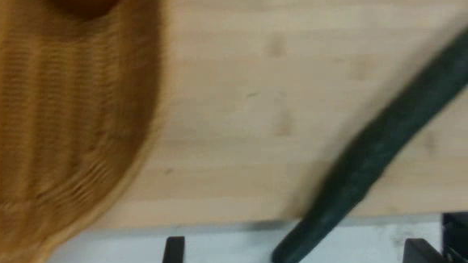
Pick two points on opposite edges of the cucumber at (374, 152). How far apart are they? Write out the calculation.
Actual size ≈ 3.6 cm
Edge pixels: (357, 136), (388, 165)
Size in pixels = √((388 − 357)² + (165 − 136)²) = 42 px
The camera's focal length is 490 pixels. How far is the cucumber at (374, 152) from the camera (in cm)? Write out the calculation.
Distance = focal length × actual size ÷ size in pixels = 490 × 3.6 ÷ 42 = 42.0 cm
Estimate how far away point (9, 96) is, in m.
0.39
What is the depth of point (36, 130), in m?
0.39
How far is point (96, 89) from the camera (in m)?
0.39
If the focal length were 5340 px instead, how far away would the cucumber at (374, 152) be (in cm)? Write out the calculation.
Distance = focal length × actual size ÷ size in pixels = 5340 × 3.6 ÷ 42 = 457.7 cm
